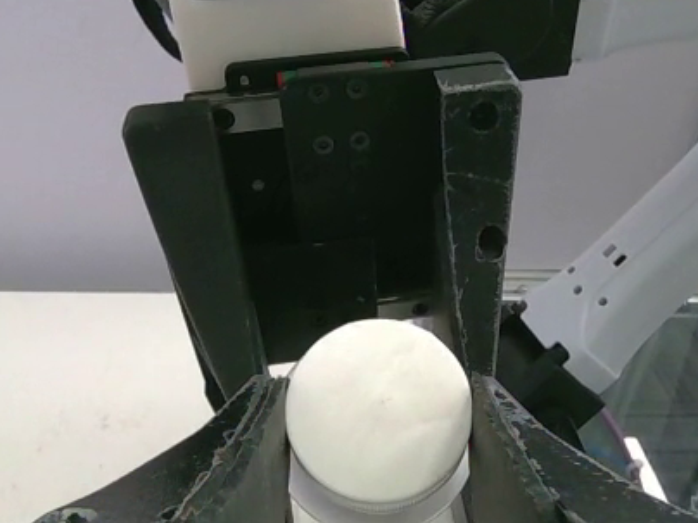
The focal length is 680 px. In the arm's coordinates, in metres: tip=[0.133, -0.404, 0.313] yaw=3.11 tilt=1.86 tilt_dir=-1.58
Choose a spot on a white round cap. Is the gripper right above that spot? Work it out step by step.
White round cap: pixel (379, 392)
Where the gripper would land: (383, 394)
Error right in the picture ~ -0.001 m
Error up in the picture ~ -0.008 m
Picture right, in the arm's axes = (cos(yaw), sin(yaw)) = (cos(3.11), sin(3.11)) = (-1.000, 0.032)
Picture up, in the arm's axes = (-sin(yaw), cos(yaw)) = (-0.032, -1.000)
Move = error right * picture right + error up * picture up = -0.001 * (-1.000, 0.032) + (-0.008) * (-0.032, -1.000) = (0.001, 0.008) m
Target = tip + move = (0.133, -0.404) + (0.001, 0.008) = (0.134, -0.396) m
Length of the move = sqrt(0.001**2 + 0.008**2) = 0.008 m
Lined up (within 0.02 m)? 0.008 < 0.02, so yes
